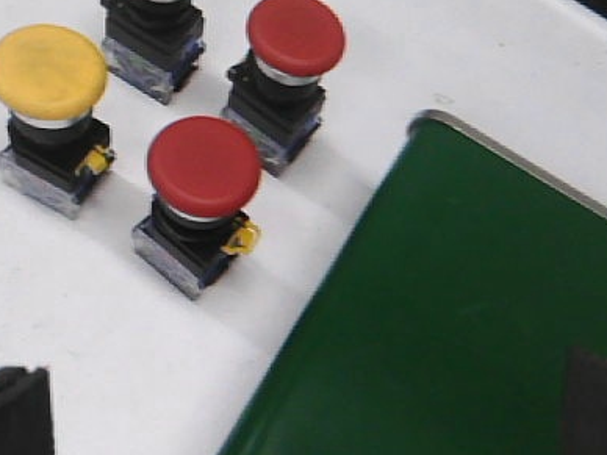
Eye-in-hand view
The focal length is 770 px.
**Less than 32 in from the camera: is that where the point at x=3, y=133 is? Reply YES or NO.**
YES

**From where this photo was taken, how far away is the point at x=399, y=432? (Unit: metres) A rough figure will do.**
approximately 0.23 m

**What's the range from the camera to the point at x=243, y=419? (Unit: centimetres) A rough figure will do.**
approximately 23 cm

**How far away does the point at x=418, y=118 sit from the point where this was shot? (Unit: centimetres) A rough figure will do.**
approximately 30 cm

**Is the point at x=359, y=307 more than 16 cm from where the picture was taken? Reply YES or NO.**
YES

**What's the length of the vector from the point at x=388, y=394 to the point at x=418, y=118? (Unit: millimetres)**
approximately 112 mm

